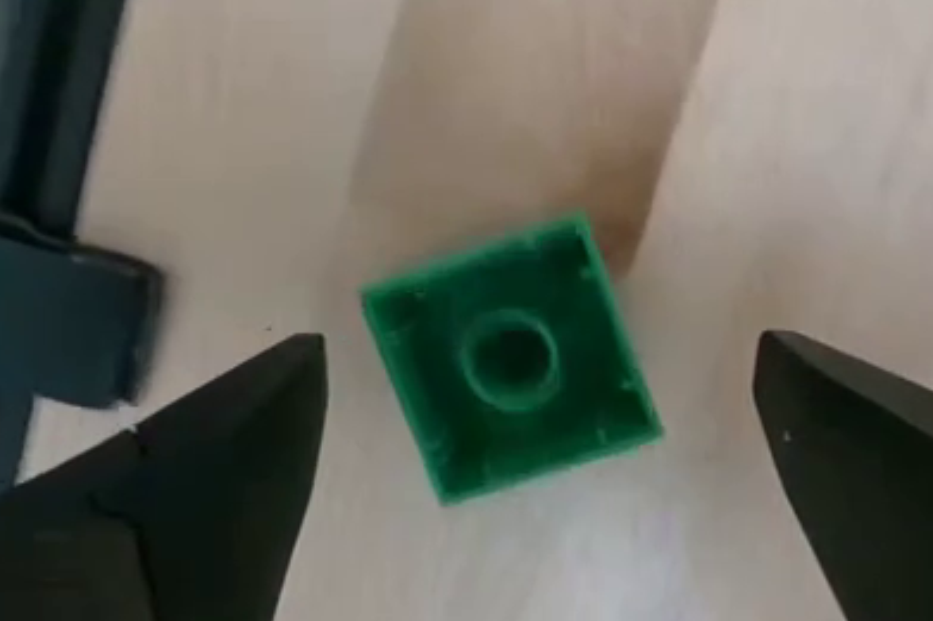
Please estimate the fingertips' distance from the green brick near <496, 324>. around 8 millimeters
